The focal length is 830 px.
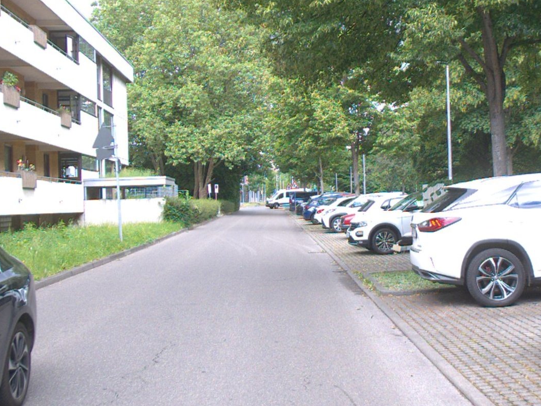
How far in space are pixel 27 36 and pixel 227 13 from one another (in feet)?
61.8

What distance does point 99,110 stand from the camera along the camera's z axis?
47305 millimetres

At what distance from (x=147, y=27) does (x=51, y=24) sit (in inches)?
1680

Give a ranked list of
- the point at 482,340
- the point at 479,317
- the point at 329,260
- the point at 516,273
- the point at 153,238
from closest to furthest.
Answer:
the point at 482,340, the point at 479,317, the point at 516,273, the point at 329,260, the point at 153,238

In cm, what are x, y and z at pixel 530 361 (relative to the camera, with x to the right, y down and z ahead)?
(234, 136, 740)

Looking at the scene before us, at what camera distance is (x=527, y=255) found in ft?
36.1

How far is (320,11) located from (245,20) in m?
1.61

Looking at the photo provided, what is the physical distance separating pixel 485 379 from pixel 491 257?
13.6 feet

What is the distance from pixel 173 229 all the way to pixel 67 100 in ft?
40.3

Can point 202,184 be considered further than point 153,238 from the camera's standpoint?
Yes

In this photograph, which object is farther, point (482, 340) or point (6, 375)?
point (482, 340)

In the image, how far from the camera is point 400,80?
16.9 metres

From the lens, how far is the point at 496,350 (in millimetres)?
8069

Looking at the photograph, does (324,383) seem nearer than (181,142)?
Yes

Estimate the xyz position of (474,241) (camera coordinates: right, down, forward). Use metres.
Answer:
(2.70, 0.48, 10.93)

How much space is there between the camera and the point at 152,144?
7097 centimetres

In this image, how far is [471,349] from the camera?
8279 mm

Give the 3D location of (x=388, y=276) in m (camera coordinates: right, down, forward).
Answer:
(2.17, 1.29, 15.19)

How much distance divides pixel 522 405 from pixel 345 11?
7.91 metres

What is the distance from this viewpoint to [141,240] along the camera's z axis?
26797 millimetres

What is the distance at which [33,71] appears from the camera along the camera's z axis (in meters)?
34.5

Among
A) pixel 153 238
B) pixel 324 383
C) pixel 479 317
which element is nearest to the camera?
pixel 324 383

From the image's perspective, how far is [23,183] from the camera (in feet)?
99.4
